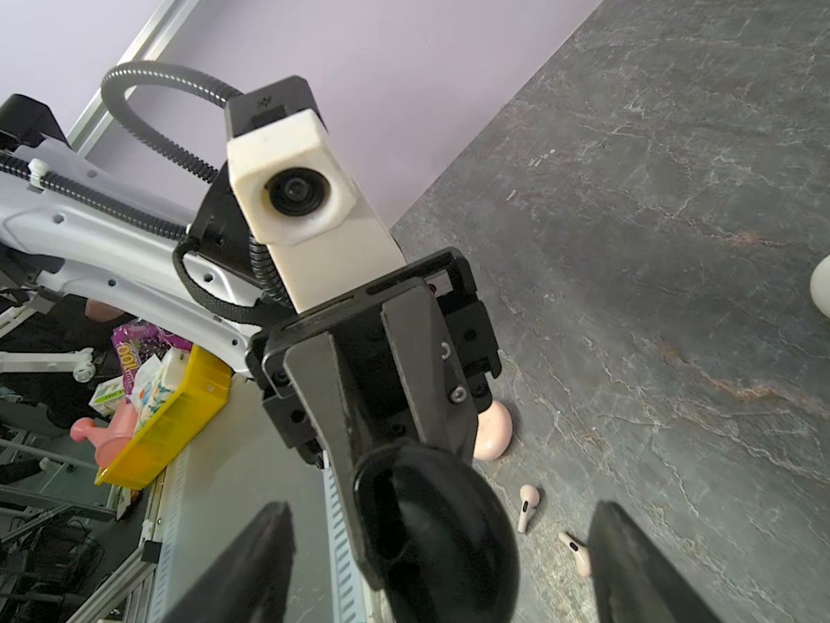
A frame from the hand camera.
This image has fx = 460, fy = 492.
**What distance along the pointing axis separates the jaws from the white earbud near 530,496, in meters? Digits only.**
0.188

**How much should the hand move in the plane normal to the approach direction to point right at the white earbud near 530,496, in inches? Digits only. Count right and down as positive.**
2.9, 8.8

